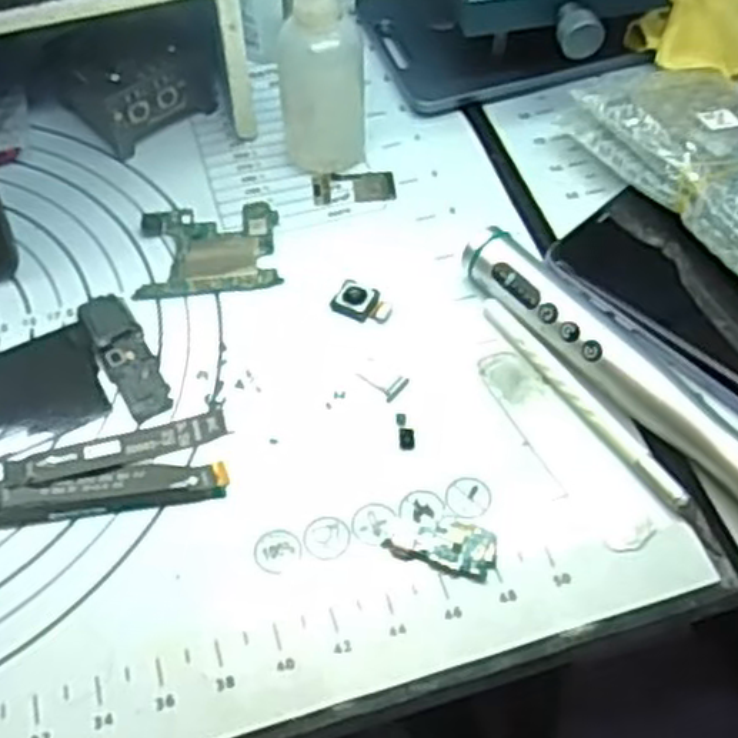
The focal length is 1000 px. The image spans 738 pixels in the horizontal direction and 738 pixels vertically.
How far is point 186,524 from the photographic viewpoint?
0.37m

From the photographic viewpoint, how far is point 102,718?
327 mm

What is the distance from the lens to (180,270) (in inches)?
17.16

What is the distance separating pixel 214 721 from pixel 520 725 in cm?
50.5

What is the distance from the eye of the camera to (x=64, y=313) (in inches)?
16.74

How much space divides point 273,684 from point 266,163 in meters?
0.25

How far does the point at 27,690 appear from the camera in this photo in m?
0.33

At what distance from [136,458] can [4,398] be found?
6.3cm

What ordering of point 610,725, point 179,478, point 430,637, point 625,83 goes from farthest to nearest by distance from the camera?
1. point 610,725
2. point 625,83
3. point 179,478
4. point 430,637

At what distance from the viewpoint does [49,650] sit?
1.119ft

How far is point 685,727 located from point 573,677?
93mm

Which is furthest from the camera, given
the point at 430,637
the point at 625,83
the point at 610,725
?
the point at 610,725

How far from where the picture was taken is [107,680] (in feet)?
1.10

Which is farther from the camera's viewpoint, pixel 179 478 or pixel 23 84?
pixel 23 84

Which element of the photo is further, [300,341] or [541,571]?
[300,341]

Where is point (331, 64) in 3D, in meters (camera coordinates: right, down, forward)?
(-0.016, -0.133, 0.434)

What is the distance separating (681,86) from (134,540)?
31.9cm

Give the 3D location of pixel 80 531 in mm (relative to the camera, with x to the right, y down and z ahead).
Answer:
(-104, 58, 365)

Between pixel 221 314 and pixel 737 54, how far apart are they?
0.28m

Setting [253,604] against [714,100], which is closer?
[253,604]

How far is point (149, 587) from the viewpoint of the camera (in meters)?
0.35

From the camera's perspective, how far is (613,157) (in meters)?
0.44

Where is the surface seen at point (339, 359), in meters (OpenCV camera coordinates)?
(-0.012, -0.004, 0.407)
